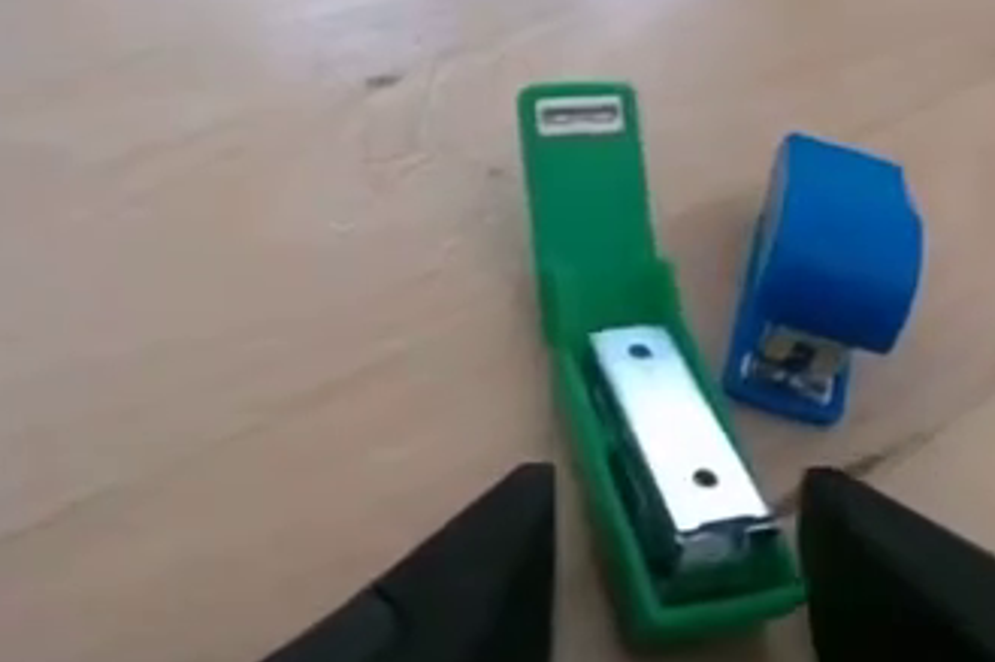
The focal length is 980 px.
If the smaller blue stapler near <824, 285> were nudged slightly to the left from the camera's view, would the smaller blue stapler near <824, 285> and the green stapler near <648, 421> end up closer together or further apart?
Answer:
Closer together
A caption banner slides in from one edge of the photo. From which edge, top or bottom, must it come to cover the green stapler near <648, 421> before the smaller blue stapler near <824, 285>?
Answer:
Bottom
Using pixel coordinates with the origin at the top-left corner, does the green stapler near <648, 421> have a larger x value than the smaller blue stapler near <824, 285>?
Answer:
No
